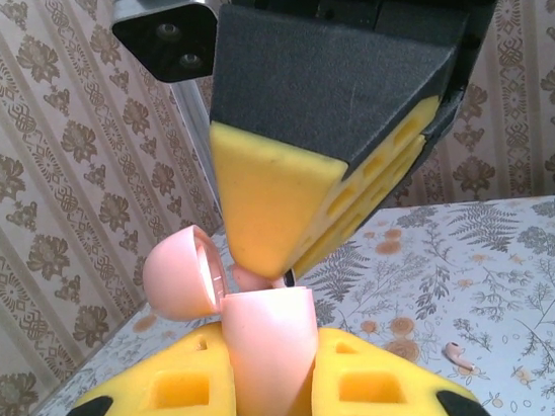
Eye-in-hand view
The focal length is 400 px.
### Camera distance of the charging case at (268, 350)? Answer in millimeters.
Approximately 74 mm.

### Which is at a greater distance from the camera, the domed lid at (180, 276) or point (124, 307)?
Point (124, 307).

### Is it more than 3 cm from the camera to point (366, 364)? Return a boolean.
True

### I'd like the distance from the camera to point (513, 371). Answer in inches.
Approximately 14.8 in.

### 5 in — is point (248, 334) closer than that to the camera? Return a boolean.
True

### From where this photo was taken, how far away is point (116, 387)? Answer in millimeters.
Approximately 65 mm.

